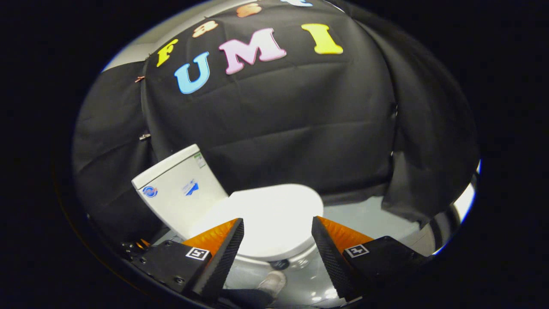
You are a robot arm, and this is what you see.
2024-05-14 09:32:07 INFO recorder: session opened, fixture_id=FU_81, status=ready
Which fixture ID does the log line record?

FU_81

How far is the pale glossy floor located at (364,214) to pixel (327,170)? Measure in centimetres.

about 35.0 centimeters

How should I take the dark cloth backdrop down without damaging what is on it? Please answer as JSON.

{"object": "dark cloth backdrop", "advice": ["remove the attached letters first", "support the cloth while unfastening it", "fold it loosely without tugging"]}

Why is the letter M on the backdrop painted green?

The letter M is actually pink, not green.

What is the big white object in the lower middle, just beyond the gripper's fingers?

It looks like a toilet

